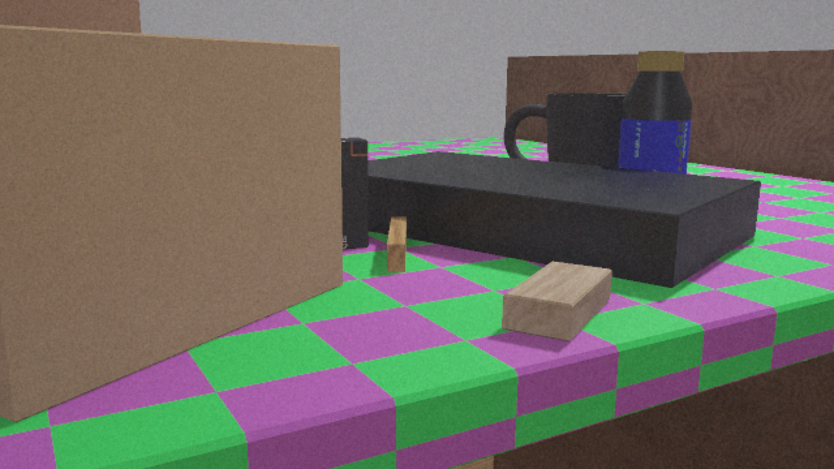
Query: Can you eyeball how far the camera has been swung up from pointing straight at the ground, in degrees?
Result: ~77°
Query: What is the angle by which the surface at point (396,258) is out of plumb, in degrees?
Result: ~0°
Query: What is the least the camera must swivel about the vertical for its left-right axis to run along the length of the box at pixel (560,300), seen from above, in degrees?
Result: ~61°
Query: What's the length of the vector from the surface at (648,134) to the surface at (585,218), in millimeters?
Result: ~161mm
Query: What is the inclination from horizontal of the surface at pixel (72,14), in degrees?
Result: ~90°
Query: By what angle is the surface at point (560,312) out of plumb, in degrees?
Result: ~1°
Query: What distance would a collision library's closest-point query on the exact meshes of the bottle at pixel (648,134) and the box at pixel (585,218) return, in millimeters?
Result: ~12mm
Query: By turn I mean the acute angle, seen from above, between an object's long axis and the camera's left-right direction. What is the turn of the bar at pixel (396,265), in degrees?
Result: ~90°
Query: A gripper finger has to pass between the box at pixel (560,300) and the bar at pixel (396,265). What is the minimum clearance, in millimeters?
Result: ~73mm
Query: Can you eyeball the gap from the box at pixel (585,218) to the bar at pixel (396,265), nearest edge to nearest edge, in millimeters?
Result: ~4mm
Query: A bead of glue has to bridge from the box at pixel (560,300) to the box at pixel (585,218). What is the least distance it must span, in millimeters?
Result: ~36mm
